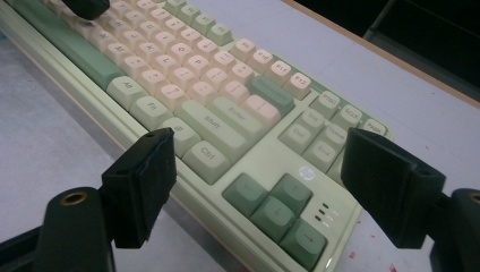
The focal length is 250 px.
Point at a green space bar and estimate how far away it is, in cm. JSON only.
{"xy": [94, 64], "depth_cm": 16.2}
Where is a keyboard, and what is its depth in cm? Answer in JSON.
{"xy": [152, 65], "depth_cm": 18.0}
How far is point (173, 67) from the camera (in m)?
0.179
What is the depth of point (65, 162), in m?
0.142
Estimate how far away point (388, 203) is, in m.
0.075
